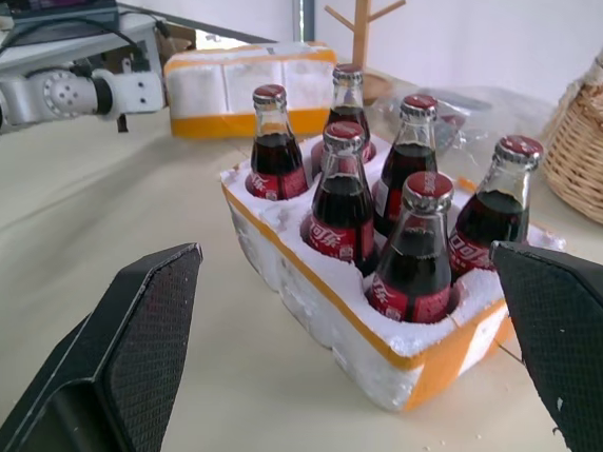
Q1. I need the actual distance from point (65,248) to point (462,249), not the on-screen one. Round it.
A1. Somewhere around 43 centimeters.

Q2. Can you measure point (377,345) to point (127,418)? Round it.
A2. That's roughly 22 centimeters.

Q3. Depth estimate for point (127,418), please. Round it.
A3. Roughly 6 centimeters from the viewpoint.

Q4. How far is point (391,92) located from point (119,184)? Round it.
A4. Around 48 centimeters.

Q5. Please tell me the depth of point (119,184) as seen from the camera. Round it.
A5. I'd say 57 centimeters.

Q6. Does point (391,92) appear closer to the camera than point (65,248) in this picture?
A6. No

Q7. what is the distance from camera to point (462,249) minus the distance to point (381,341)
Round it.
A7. It's 4 centimeters deeper.

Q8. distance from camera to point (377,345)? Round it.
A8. Its depth is about 26 centimeters.

